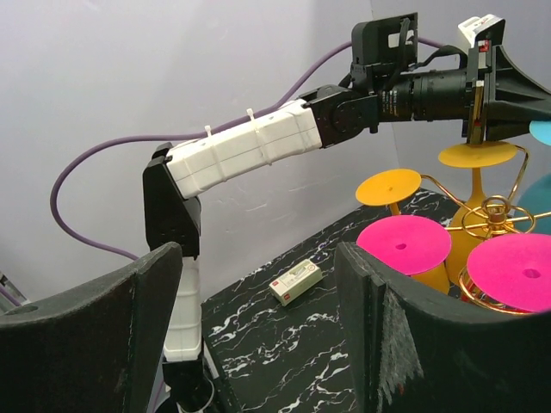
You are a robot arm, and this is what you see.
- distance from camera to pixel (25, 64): 59.8cm.
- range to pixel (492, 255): 23.5cm.
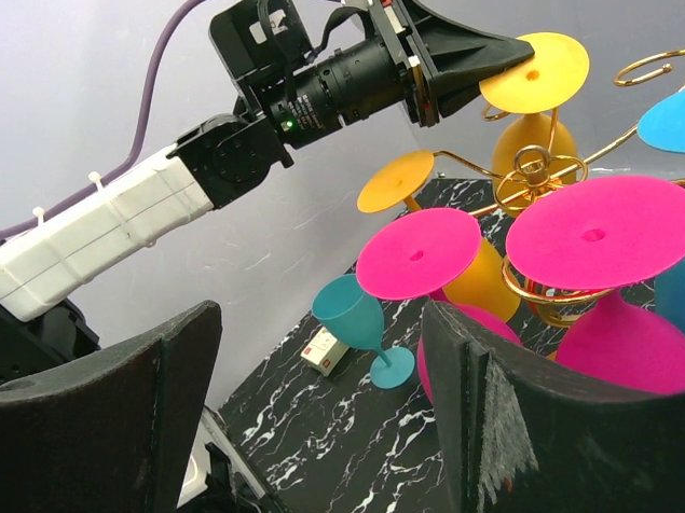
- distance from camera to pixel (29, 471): 5.7cm.
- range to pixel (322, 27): 82.2cm.
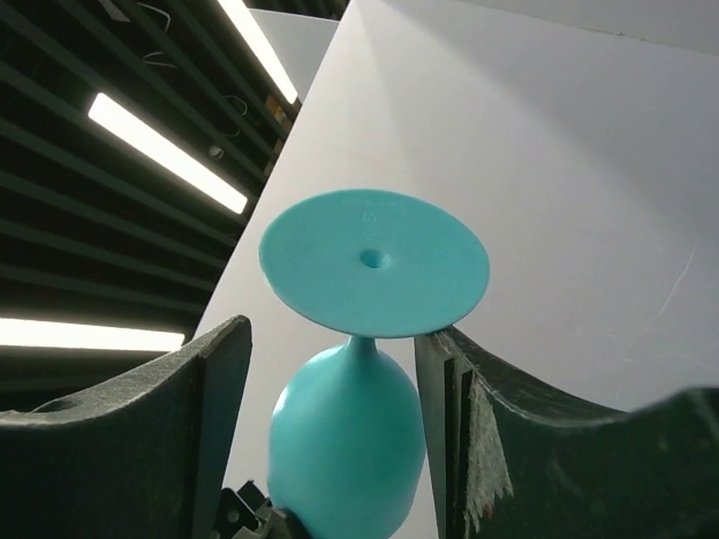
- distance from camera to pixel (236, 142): 250.3cm.
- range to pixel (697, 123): 61.1cm.
